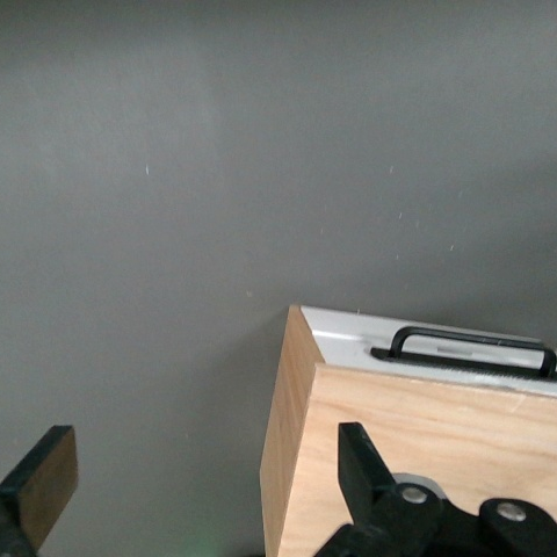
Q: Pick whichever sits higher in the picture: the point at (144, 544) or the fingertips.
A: The fingertips.
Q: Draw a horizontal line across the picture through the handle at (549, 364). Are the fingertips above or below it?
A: Below.
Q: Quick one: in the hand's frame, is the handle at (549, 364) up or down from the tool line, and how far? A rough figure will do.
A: Down 5 centimeters.
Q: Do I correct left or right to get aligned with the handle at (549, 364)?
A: Right.
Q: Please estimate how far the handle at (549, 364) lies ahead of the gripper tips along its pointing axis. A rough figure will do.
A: 29 centimeters.
